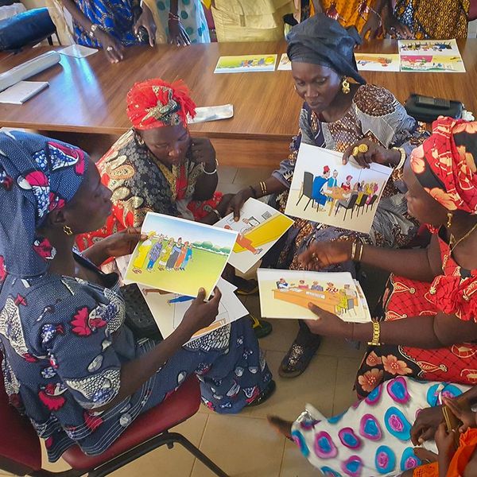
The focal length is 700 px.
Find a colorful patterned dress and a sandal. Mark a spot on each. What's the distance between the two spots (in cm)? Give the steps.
Colorful patterned dress: at (339, 137), depth: about 232.8 cm
Sandal: at (296, 359), depth: about 252.3 cm
Difference in the image plane: about 78.2 cm
Depth difference = 252.3 - 232.8 = 19.5 cm
Straight-line distance = sqrt(difference in the image plane^2 + depth difference^2) = sqrt(78.2^2 + 19.5^2) = 80.6 cm
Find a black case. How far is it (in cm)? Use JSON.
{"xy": [432, 110], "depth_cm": 238.6}
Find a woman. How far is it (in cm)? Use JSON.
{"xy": [337, 132], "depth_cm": 232.8}
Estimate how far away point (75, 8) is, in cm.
315.2
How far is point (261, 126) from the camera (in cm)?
252.0
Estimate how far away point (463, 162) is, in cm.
173.0
